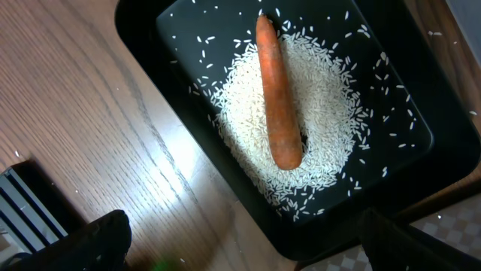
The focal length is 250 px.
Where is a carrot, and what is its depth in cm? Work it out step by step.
Location: (282, 127)
Endpoints: (267, 20), (289, 169)
Apparent span = √((289 - 267)² + (169 - 20)²) = 151 px
Physical span ≈ 12.7 cm
Distance from the camera = focal length × physical span / apparent span = 250 × 12.7 / 151 = 21.0 cm
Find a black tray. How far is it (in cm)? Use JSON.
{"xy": [443, 135], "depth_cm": 21.3}
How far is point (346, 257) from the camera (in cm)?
25.5
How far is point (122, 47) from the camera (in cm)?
23.5
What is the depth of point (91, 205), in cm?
27.4
